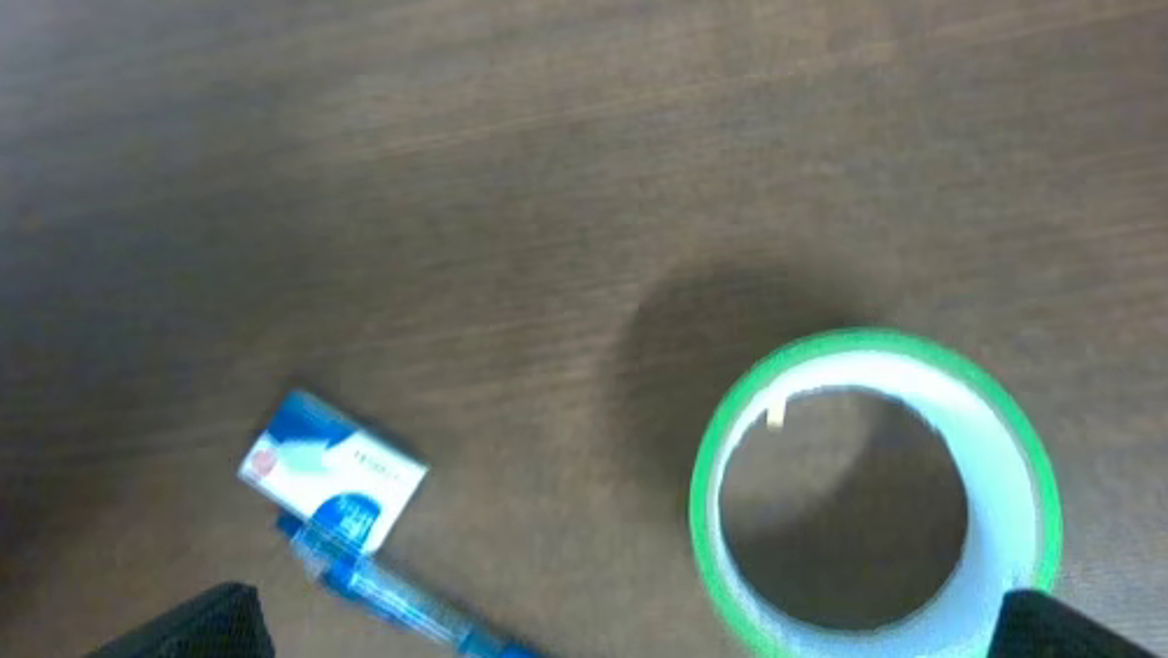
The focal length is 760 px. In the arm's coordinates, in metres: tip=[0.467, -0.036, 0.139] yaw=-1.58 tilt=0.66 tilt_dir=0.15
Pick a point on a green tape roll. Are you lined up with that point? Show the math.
Green tape roll: at (861, 654)
Spot straight below the gripper: (691, 557)
Error right in the image ~ 0.046 m
Error up in the image ~ -0.023 m
Image right, in the arm's axes = (cos(yaw), sin(yaw)) = (cos(-1.58), sin(-1.58)) = (-0.009, -1.000)
Image up, in the arm's axes = (-sin(yaw), cos(yaw)) = (1.000, -0.009)
Move = error right * image right + error up * image up = 0.046 * (-0.009, -1.000) + (-0.023) * (1.000, -0.009) = (-0.023, -0.046) m
Target = tip + move = (0.467, -0.036) + (-0.023, -0.046) = (0.444, -0.082) m
Length of the move = sqrt((-0.023)**2 + (-0.046)**2) = 0.051 m
Lined up (within 0.02 m)? 0.051 >= 0.02, so no
